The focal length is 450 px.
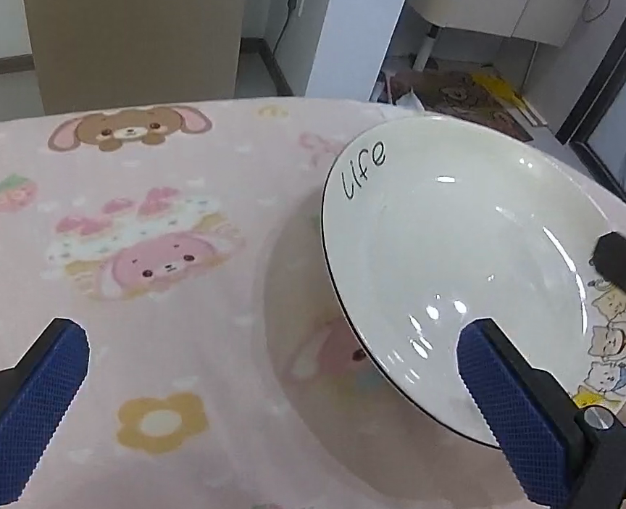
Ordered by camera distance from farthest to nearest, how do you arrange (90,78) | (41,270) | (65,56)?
1. (90,78)
2. (65,56)
3. (41,270)

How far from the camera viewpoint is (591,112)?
5.264 feet

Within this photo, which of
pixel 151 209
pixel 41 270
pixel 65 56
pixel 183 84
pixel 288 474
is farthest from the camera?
pixel 183 84

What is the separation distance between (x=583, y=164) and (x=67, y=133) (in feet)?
6.758

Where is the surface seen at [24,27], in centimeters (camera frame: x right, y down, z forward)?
(-100.0, -76.3, 115.4)

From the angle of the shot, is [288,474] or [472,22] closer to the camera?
[288,474]

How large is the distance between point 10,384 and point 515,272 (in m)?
0.255

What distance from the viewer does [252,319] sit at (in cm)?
19.7

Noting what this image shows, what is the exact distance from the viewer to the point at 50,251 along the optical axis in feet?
0.616

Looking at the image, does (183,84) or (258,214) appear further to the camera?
(183,84)

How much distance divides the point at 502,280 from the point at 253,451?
167 mm

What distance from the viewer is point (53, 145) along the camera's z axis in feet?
0.732

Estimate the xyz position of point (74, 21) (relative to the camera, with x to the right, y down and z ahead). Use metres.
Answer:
(-0.528, -0.507, 0.786)

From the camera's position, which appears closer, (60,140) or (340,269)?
(340,269)

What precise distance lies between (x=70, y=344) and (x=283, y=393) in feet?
0.341

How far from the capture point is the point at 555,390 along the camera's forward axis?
0.264 feet

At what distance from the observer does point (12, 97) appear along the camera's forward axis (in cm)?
120.0

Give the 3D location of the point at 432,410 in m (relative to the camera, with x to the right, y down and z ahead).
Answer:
(0.046, 0.060, 0.157)

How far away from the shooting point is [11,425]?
66 millimetres

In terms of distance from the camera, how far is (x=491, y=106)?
1.791 metres

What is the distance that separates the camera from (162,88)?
1037mm

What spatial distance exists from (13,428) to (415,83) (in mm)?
1879

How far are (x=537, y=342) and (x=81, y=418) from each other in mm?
227
